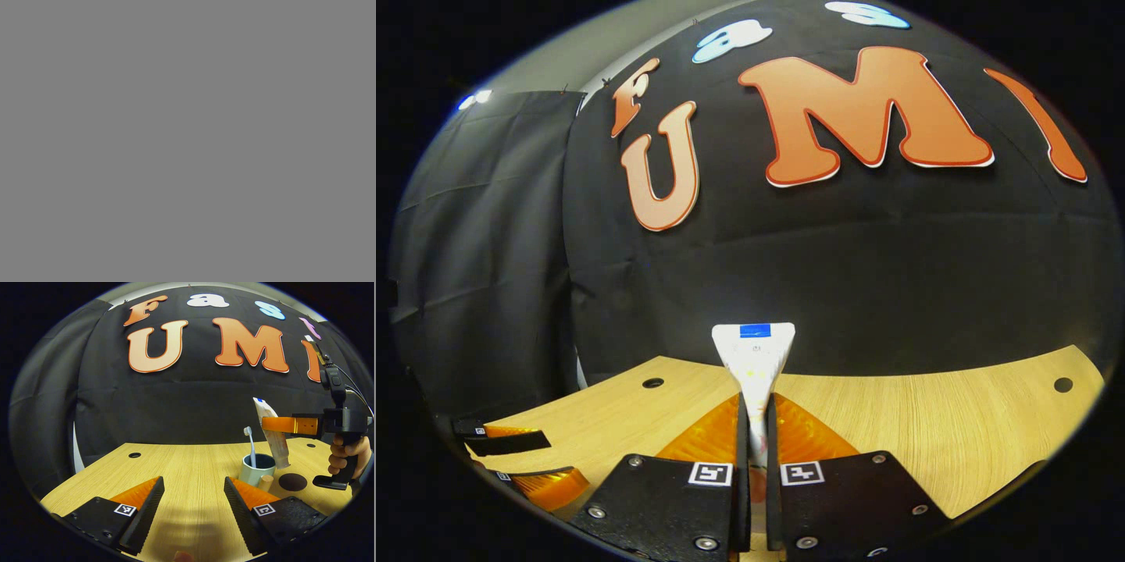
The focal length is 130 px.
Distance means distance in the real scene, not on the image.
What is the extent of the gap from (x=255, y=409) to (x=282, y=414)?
176 millimetres

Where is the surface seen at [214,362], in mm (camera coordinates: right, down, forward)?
(117, -295, 473)

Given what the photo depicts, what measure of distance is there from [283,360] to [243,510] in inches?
27.44

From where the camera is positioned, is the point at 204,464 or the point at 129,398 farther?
the point at 129,398

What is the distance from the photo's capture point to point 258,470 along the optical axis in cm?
21.7

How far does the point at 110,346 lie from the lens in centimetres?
46.0

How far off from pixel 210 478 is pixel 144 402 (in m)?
0.455

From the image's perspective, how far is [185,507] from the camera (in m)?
0.223

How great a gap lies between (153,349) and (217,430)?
537 millimetres

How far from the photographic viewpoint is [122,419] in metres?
0.584

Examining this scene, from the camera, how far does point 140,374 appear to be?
511 mm

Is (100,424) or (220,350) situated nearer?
(220,350)

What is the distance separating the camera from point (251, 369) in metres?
0.463

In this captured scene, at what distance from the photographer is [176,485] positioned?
31.2 cm

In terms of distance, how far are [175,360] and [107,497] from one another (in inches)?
24.17

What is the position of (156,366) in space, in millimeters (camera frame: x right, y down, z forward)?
(-139, -281, 494)

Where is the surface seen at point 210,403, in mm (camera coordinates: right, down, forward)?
(100, -94, 540)

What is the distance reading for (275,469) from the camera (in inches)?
8.49

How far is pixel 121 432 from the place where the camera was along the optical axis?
606mm

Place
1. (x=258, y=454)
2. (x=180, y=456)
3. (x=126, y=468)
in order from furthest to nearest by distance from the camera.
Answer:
(x=180, y=456)
(x=126, y=468)
(x=258, y=454)

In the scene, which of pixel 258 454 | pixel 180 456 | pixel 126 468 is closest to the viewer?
pixel 258 454

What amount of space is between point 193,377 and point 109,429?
521 mm

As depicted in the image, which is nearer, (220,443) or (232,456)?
(232,456)
